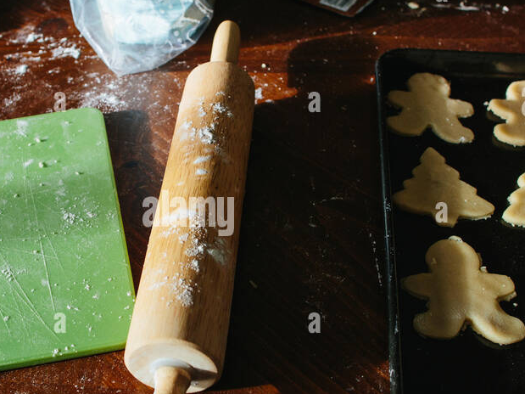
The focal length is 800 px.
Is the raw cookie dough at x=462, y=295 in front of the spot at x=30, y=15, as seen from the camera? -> Yes
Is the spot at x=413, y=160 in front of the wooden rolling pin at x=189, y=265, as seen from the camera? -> No
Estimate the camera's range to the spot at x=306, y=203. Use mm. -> 613 mm
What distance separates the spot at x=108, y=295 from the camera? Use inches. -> 22.0 in
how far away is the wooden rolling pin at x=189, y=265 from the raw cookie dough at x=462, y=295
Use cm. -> 19.5 cm
